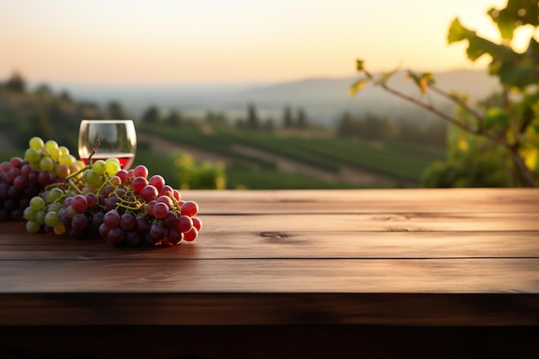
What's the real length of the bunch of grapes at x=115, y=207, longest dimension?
0.23 meters or so.

